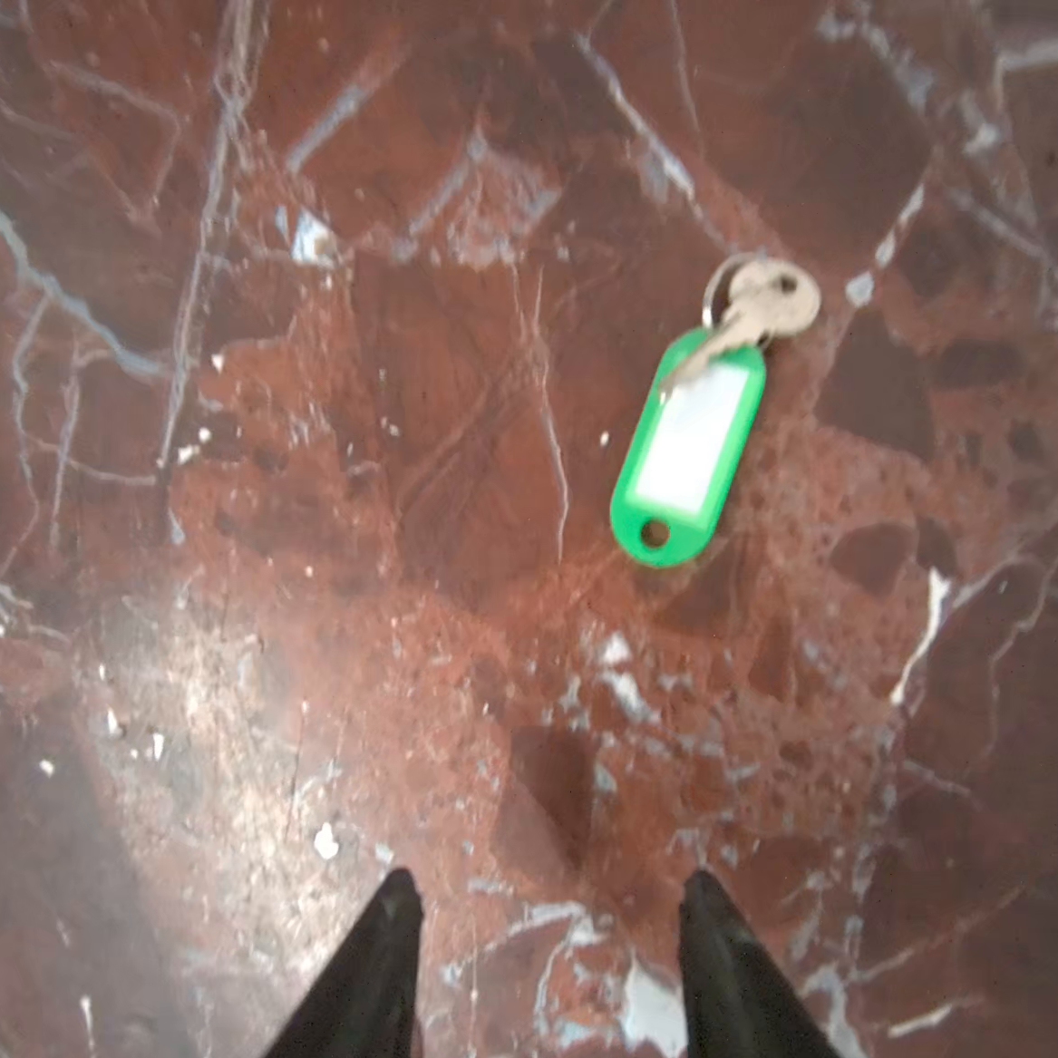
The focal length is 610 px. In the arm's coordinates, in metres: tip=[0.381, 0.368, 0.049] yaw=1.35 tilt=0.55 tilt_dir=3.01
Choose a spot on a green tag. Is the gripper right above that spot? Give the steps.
Green tag: at (694, 428)
Spot straight below the gripper: (544, 817)
Offset right in the picture ≈ 0.031 m
Offset up in the picture ≈ 0.076 m
Picture right, in the arm's axes = (cos(yaw), sin(yaw)) = (cos(1.35), sin(1.35)) = (0.219, 0.976)
Picture up, in the arm's axes = (-sin(yaw), cos(yaw)) = (-0.976, 0.219)
Move = offset right × picture right + offset up × picture up = 0.031 × (0.219, 0.976) + 0.076 × (-0.976, 0.219) = (-0.067, 0.047) m
Target = tip + move = (0.381, 0.368) + (-0.067, 0.047) = (0.314, 0.415) m
Length of the move = √((-0.067)² + 0.047²) = 0.082 m
Lined up (within 0.02 m)? 0.082 ≥ 0.02, so no
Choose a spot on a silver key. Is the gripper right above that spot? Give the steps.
Silver key: at (772, 292)
Spot straight below the gripper: (544, 817)
Offset right in the picture ≈ 0.049 m
Offset up in the picture ≈ 0.103 m
Picture right, in the arm's axes = (cos(yaw), sin(yaw)) = (cos(1.35), sin(1.35)) = (0.219, 0.976)
Picture up, in the arm's axes = (-sin(yaw), cos(yaw)) = (-0.976, 0.219)
Move = offset right × picture right + offset up × picture up = 0.049 × (0.219, 0.976) + 0.103 × (-0.976, 0.219) = (-0.090, 0.070) m
Target = tip + move = (0.381, 0.368) + (-0.090, 0.070) = (0.291, 0.438) m
Length of the move = √((-0.090)² + 0.070²) = 0.114 m
Lined up (within 0.02 m)? 0.114 ≥ 0.02, so no
